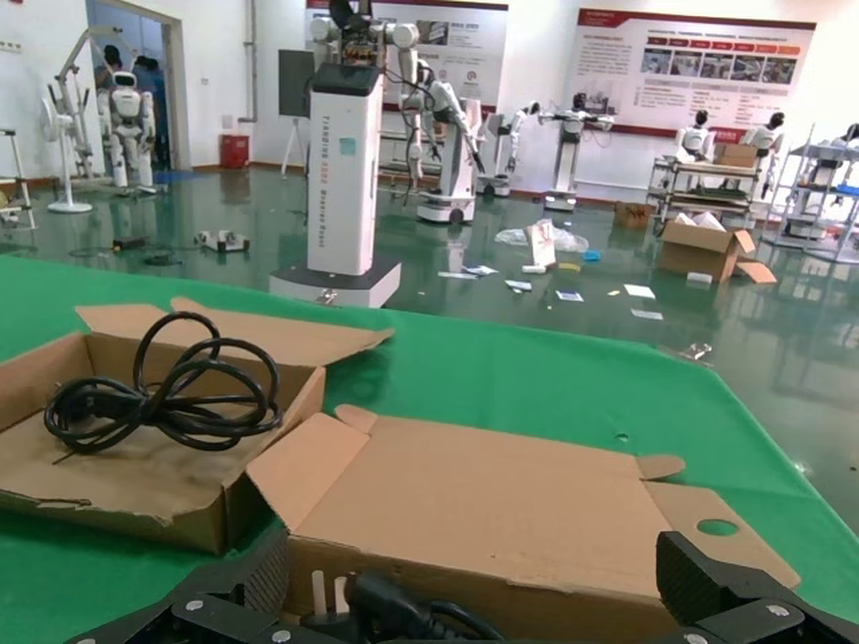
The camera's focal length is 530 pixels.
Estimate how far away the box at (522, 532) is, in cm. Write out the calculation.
Actual span ≈ 30.3 cm
Edge pixels: (270, 504), (782, 561)
Span in the image = √((782 - 270)² + (561 - 504)²) = 515 px
Distance from the camera = focal length × actual span / span in the image = 530 × 30.3 / 515 = 31.2 cm
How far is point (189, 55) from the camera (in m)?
6.030
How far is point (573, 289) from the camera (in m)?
3.867
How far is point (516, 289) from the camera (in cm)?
373.0
